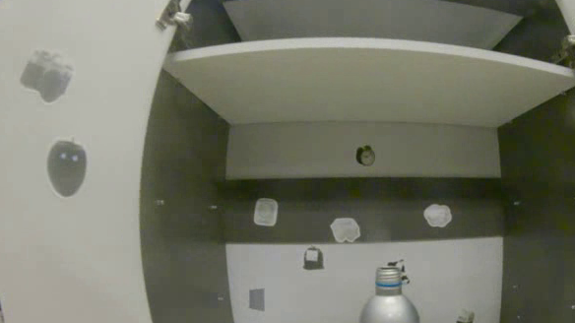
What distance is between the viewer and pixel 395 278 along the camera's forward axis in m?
0.26

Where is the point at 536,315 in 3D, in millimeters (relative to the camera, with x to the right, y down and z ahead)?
(350, 252, 297)

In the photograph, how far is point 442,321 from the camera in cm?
42.5

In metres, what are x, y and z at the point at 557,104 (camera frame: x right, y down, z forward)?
(0.349, -0.109, 0.305)

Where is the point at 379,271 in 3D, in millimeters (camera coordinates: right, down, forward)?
(84, 118, 270)

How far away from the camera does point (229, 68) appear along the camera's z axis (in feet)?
1.14

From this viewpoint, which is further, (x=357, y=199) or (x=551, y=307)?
(x=357, y=199)

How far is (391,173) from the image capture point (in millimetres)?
496

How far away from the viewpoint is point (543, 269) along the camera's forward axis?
306mm

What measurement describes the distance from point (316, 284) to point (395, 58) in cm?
39.7

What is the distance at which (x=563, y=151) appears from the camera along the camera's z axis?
0.954ft

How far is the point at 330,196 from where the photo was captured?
0.50 meters

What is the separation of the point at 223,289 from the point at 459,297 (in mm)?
406

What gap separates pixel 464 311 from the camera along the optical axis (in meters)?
0.42

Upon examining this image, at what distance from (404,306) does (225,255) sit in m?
0.34

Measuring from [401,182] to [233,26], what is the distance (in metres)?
0.42

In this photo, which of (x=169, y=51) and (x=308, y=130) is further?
(x=308, y=130)

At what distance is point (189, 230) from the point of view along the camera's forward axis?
1.285 ft

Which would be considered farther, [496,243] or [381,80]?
[496,243]

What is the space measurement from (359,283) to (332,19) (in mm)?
498

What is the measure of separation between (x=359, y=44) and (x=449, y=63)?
102 millimetres
